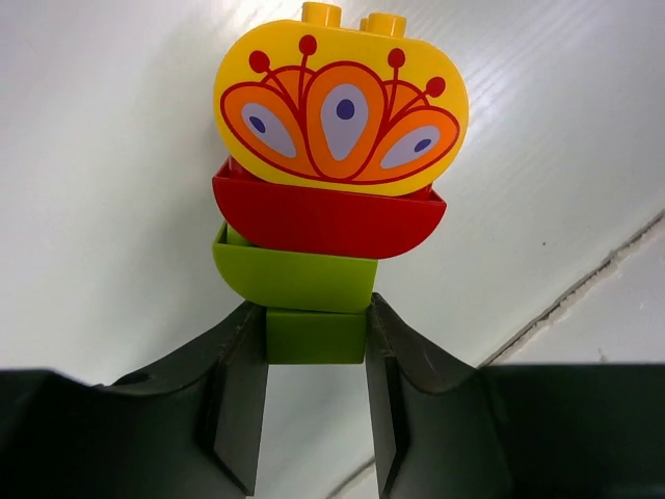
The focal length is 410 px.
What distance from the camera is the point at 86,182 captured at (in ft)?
0.486

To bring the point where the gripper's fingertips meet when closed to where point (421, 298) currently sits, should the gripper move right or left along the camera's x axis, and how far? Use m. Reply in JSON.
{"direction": "right", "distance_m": 0.046}

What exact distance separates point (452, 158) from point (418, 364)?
53 millimetres

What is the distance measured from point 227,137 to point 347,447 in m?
0.182

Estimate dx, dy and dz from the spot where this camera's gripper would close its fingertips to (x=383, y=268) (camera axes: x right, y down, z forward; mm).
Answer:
(27, -10, 29)

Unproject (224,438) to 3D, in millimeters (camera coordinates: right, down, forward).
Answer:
(-22, 37, 80)

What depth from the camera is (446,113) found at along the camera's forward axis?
0.098 metres

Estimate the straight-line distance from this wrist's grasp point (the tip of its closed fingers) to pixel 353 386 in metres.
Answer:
0.073

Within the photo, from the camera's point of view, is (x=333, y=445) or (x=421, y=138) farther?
(x=333, y=445)

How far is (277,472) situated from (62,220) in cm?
16.3

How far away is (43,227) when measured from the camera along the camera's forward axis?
0.152 metres

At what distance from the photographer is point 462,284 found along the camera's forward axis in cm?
18.7

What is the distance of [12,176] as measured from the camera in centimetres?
14.4

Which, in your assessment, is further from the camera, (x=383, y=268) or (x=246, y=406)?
(x=383, y=268)

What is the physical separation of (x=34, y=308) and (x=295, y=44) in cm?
15.3

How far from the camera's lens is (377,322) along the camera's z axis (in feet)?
0.358

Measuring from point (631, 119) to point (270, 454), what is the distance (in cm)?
22.9

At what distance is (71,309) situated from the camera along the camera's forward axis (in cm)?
16.6

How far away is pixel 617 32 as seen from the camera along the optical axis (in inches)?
6.00

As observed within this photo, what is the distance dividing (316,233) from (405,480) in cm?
6.2

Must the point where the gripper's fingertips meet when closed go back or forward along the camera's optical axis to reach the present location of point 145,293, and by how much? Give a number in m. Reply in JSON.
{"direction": "forward", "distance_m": 0.019}

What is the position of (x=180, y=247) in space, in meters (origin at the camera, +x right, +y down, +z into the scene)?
(-0.062, -0.001, 0.163)

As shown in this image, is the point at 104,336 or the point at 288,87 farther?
the point at 104,336

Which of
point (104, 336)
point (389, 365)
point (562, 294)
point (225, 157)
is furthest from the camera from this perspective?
point (562, 294)

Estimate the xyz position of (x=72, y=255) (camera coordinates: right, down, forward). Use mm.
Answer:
(-103, 2, 158)

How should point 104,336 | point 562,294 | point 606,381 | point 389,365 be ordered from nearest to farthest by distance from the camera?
point 606,381, point 389,365, point 104,336, point 562,294

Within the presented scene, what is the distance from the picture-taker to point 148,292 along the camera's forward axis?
0.168 meters
